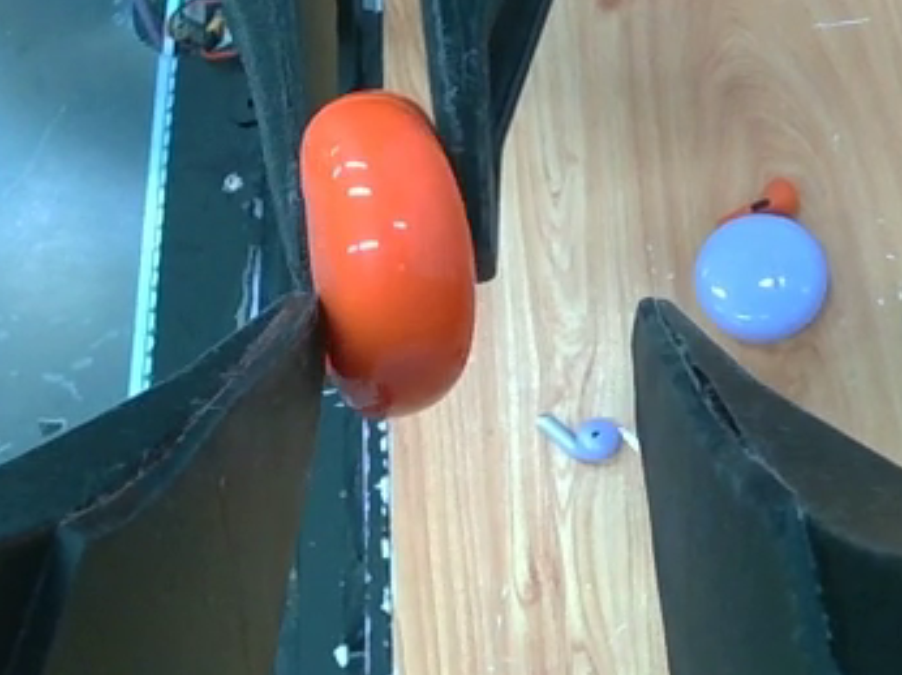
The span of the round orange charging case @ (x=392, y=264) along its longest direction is 48 mm.
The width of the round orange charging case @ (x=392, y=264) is 23 mm.
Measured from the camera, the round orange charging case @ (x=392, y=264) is 136 mm away.
